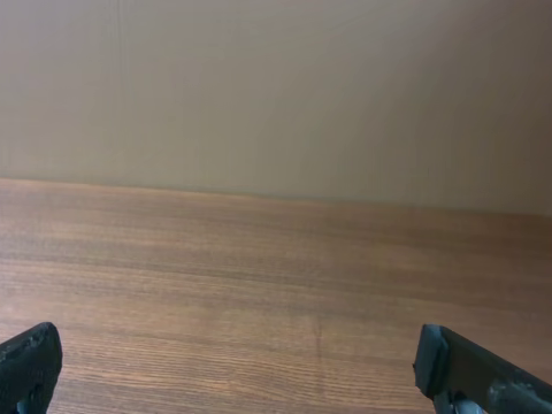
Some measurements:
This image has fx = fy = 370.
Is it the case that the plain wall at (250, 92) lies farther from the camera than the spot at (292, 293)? Yes.
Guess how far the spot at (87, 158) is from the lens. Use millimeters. 602 millimeters.
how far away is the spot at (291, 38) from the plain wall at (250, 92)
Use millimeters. 96 millimeters.
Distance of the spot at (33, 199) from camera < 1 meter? Yes.
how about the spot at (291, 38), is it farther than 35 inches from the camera No.
